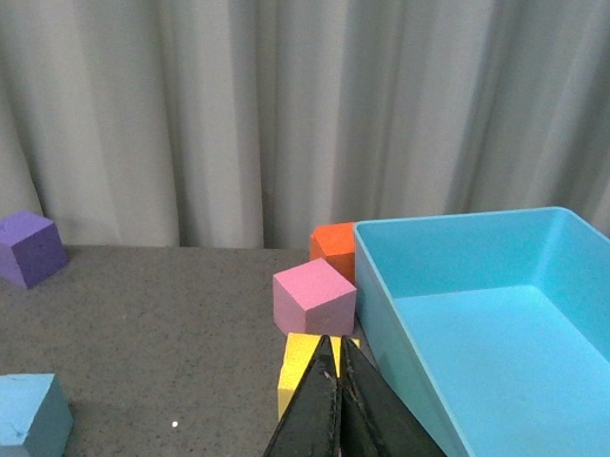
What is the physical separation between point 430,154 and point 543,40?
0.17 metres

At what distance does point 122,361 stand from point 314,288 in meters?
0.20

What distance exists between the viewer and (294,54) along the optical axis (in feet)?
1.74

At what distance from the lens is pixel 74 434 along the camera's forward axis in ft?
1.20

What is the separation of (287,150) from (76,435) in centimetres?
38.7

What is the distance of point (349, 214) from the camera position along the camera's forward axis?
62.9cm

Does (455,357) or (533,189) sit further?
(533,189)

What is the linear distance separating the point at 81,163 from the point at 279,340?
0.32m

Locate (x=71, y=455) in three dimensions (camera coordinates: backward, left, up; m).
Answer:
(-0.351, 0.183, -0.178)

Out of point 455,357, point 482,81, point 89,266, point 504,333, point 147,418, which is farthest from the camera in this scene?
point 89,266

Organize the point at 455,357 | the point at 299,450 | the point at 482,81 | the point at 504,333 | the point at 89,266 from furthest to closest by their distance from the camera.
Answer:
the point at 89,266, the point at 482,81, the point at 504,333, the point at 455,357, the point at 299,450

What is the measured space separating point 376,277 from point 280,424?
0.33 metres

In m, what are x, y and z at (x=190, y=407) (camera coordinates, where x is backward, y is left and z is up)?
(-0.393, 0.098, -0.154)

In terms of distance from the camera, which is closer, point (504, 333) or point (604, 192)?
point (504, 333)

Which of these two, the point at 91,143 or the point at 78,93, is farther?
the point at 91,143

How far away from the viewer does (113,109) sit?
0.51 m

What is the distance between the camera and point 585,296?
0.48 m

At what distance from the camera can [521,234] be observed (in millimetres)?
515

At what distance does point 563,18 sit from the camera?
0.50 m

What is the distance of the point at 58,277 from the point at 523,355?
1.699 feet

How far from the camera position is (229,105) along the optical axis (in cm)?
51.3

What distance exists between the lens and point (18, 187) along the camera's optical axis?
1.835 ft

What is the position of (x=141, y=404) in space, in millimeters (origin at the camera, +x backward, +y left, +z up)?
(-394, 142, -153)
